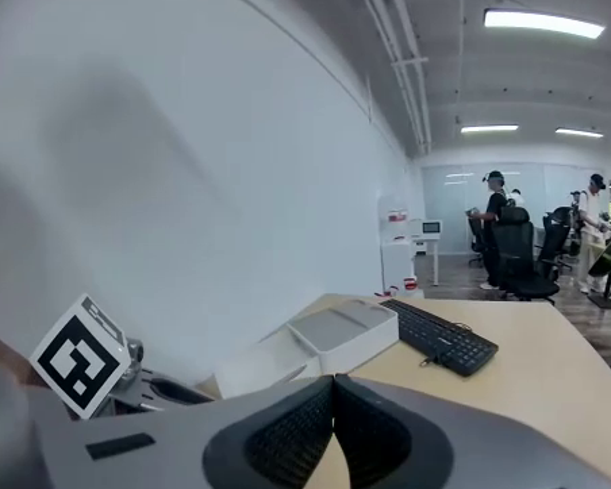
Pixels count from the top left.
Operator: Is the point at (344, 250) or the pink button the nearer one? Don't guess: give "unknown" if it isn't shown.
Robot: unknown
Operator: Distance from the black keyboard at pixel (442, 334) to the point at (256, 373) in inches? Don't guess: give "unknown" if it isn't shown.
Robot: 18.9
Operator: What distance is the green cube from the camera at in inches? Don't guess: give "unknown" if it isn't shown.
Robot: unknown
